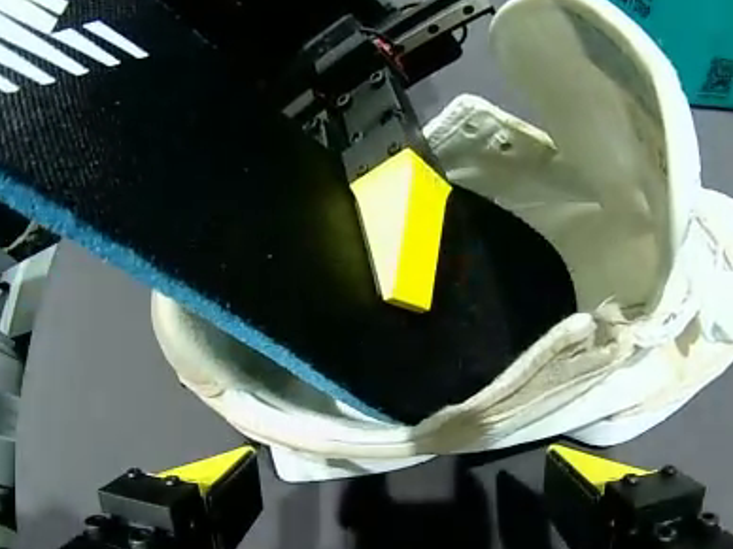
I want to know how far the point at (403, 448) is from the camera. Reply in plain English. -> Roughly 10.4 centimetres from the viewpoint.
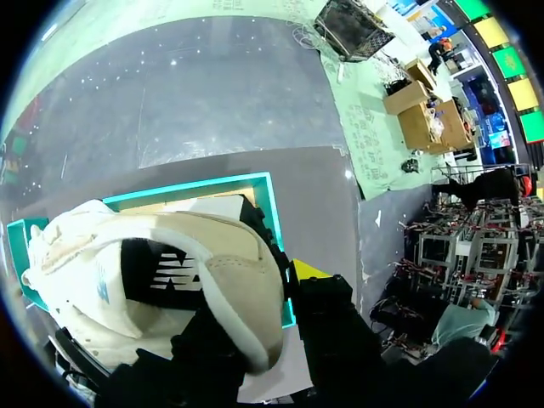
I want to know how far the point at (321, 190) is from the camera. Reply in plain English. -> Roughly 48.3 centimetres from the viewpoint.
